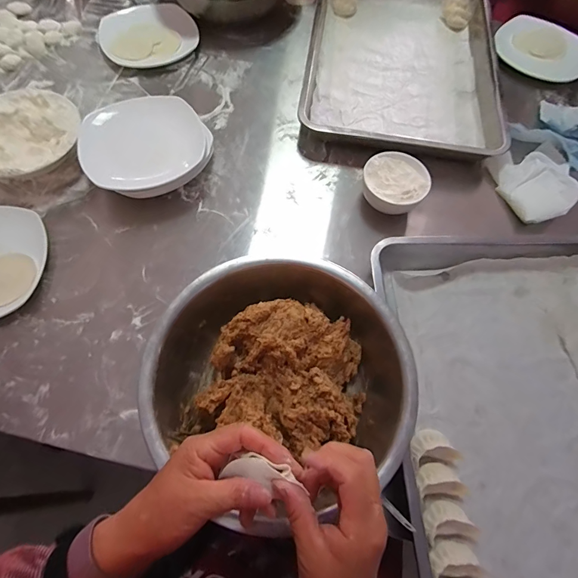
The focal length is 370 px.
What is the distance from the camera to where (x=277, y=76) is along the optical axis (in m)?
0.685

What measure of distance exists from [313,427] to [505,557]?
24.1 centimetres

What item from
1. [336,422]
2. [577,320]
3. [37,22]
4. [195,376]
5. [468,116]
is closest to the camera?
[336,422]

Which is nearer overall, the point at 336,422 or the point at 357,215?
the point at 336,422

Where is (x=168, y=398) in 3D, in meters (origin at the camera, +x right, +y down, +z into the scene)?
(-0.129, 0.117, 0.396)

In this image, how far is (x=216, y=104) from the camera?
0.654m

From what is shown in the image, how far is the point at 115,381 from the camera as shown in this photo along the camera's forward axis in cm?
45.2

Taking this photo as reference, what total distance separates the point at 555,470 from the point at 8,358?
25.95 inches

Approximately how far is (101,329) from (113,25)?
0.589 m

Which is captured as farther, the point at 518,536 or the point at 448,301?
the point at 448,301

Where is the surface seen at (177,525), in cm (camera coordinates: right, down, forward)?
(-7.6, 16.1, 25.1)

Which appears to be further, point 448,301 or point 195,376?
point 448,301

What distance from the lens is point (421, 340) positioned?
1.591ft

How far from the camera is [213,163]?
599 millimetres

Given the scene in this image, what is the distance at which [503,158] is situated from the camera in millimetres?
588

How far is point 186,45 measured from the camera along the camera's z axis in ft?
2.288

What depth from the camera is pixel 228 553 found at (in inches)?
15.20

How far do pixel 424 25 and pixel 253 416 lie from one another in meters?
0.810

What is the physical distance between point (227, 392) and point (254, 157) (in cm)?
39.1

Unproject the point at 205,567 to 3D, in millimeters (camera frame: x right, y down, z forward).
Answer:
(-81, 270, 359)

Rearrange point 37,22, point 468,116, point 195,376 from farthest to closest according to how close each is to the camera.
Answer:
point 37,22
point 468,116
point 195,376

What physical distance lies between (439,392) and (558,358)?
164 millimetres

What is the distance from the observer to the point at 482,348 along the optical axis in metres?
0.486
